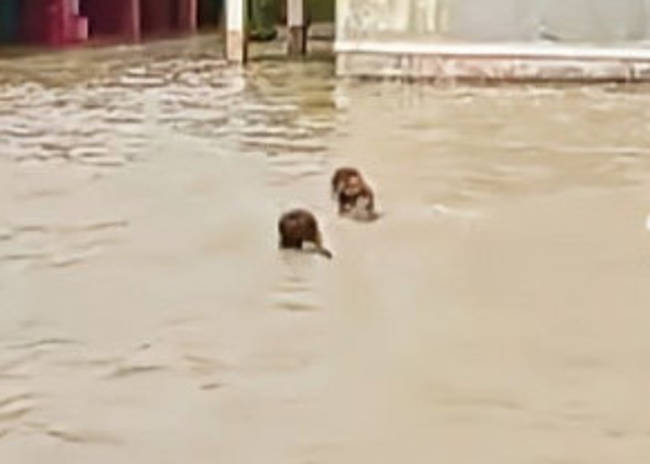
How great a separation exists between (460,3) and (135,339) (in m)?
16.5

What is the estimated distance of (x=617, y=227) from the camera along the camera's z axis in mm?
12037

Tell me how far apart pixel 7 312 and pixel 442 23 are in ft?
52.2

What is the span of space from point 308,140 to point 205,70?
9.79 m

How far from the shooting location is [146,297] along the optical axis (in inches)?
389

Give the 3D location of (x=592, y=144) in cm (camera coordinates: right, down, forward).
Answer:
(246, -80, 1698)

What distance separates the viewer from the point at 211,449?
22.7ft

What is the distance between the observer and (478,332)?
8900 millimetres

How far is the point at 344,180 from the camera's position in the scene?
12750 millimetres

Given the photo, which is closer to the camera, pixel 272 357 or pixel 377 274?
pixel 272 357

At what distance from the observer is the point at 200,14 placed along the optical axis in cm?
4005

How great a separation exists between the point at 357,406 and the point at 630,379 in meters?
1.24

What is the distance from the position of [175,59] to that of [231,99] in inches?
300

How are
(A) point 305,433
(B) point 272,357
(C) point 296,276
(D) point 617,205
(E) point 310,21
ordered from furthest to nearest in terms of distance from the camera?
(E) point 310,21 → (D) point 617,205 → (C) point 296,276 → (B) point 272,357 → (A) point 305,433

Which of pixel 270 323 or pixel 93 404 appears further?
pixel 270 323

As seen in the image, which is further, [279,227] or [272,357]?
[279,227]

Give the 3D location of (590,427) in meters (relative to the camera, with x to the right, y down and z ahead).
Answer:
(1.02, 0.75, 7.16)

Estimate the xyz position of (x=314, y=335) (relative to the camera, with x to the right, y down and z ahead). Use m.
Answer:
(-0.05, 0.49, 8.91)

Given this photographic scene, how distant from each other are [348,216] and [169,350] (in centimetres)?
406

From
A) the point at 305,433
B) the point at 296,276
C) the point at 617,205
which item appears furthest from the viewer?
the point at 617,205

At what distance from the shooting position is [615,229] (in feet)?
39.2

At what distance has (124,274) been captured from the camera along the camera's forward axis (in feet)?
34.7

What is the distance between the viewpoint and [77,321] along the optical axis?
930 cm
